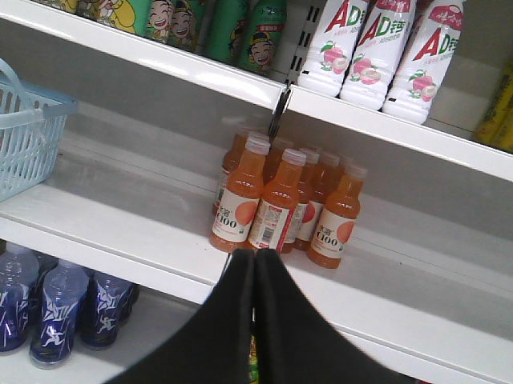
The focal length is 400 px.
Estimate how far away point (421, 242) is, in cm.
87.4
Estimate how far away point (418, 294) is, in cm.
75.6
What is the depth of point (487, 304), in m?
0.810
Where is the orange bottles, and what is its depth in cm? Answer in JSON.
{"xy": [276, 204], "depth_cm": 64.6}
